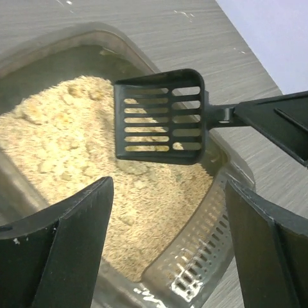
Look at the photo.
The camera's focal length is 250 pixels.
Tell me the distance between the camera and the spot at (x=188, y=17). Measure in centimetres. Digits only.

58.7

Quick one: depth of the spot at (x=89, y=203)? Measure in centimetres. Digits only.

11.0

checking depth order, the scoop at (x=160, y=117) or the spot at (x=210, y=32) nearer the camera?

scoop at (x=160, y=117)

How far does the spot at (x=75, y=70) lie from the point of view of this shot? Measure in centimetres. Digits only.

39.2

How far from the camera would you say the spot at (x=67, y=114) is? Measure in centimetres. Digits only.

35.8

